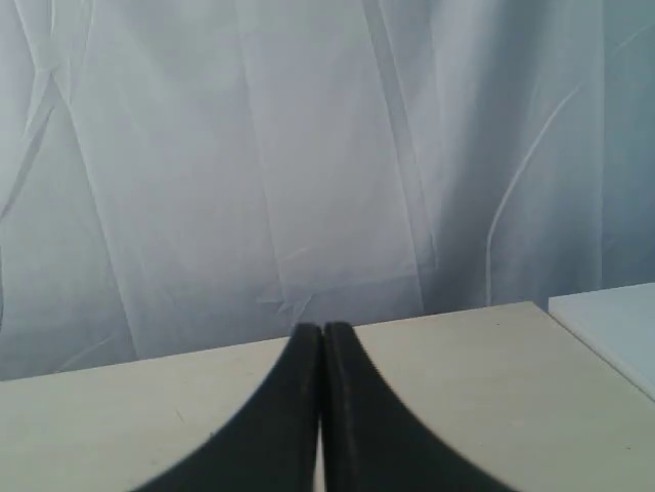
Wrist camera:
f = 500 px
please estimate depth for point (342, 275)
81.0 cm
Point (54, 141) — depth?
73.2 cm
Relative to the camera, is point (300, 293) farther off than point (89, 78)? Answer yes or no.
yes
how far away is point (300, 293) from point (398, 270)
16.4 cm
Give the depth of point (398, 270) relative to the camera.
81.6 cm
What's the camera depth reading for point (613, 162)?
78.9 cm
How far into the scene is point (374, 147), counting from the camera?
75.7 cm
